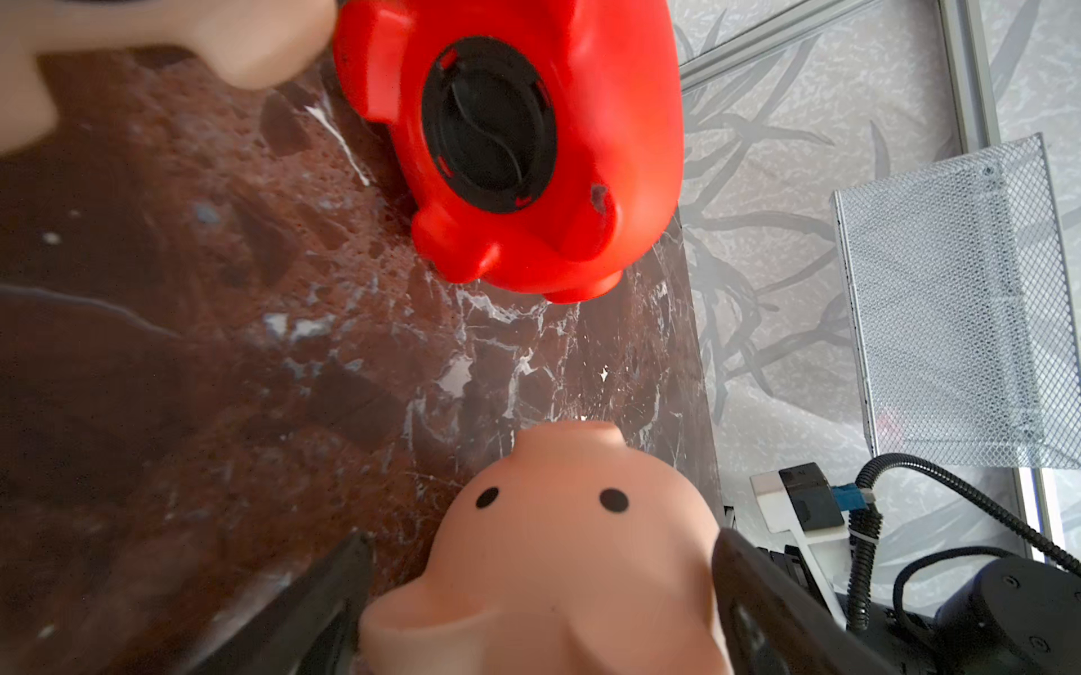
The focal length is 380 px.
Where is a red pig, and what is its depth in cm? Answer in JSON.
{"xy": [614, 116], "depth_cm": 10.1}
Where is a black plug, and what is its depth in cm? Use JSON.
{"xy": [487, 125], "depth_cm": 11.1}
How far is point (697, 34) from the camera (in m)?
0.599
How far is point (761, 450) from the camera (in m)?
0.672
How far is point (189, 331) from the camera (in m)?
0.092
